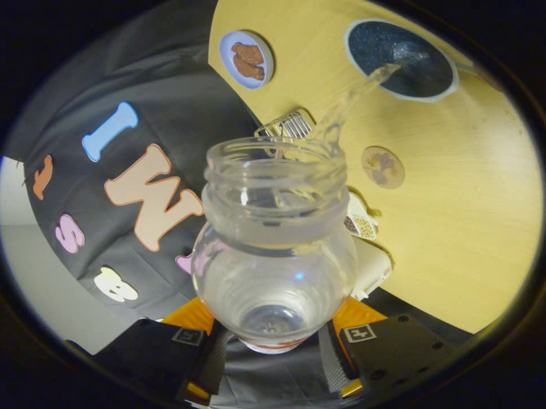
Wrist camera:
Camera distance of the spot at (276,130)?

369 millimetres.

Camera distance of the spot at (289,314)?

70 millimetres.

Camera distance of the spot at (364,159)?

312 millimetres.

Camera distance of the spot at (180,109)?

555 millimetres.

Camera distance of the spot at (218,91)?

576 millimetres.

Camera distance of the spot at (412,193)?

250 millimetres.

